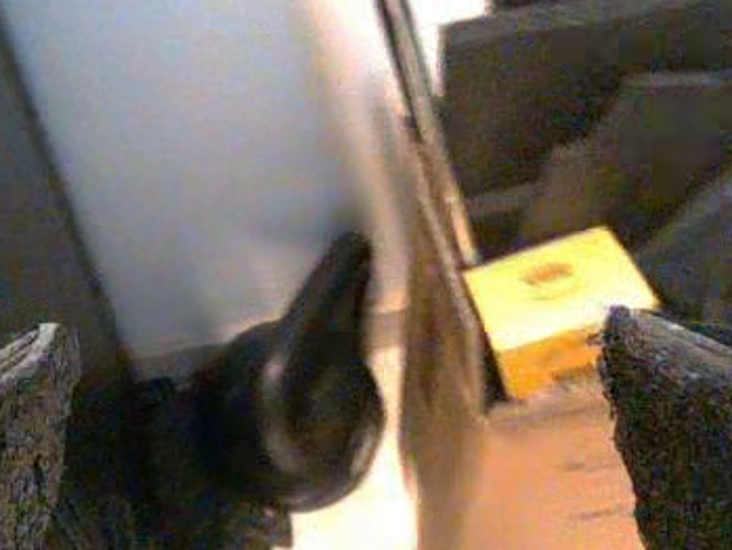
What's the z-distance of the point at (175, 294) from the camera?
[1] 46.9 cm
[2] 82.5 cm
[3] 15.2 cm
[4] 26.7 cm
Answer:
[2] 82.5 cm
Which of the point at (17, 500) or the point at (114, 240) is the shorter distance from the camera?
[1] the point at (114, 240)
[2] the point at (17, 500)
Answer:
[2] the point at (17, 500)
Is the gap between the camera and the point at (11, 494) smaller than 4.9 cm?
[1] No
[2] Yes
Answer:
[1] No
